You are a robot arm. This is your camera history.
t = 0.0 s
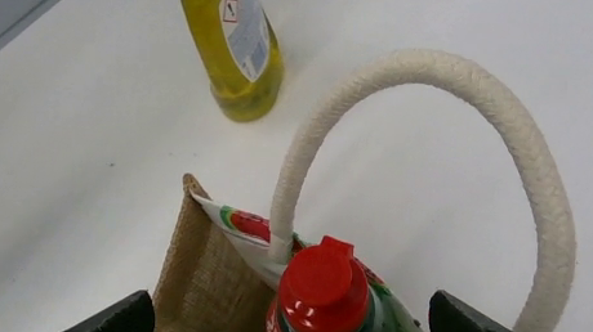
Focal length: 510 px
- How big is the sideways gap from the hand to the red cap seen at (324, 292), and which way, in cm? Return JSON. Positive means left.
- {"left_cm": -1.1}
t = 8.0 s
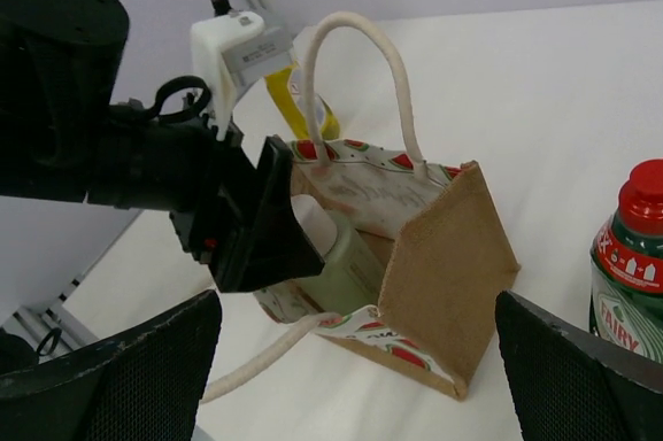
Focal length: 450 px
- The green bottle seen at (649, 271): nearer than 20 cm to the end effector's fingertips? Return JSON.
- {"result": true}
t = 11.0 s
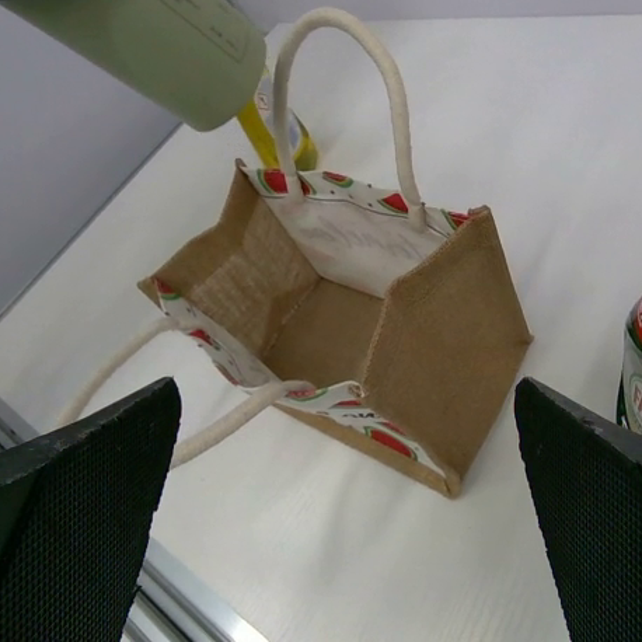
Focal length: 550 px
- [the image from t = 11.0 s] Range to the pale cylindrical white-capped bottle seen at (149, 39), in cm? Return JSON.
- {"result_cm": 26.6}
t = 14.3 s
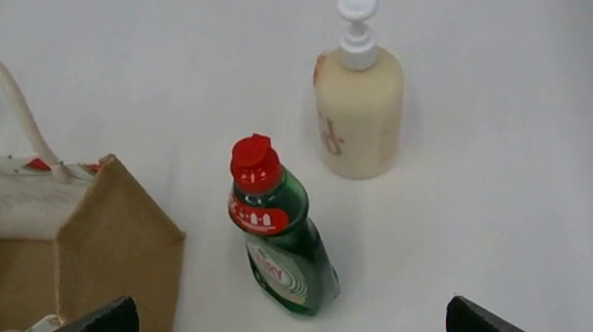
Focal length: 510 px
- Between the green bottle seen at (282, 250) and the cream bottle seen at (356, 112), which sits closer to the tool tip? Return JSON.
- {"result": "green bottle"}
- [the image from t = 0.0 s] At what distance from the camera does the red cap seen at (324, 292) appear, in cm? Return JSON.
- {"result_cm": 15.7}
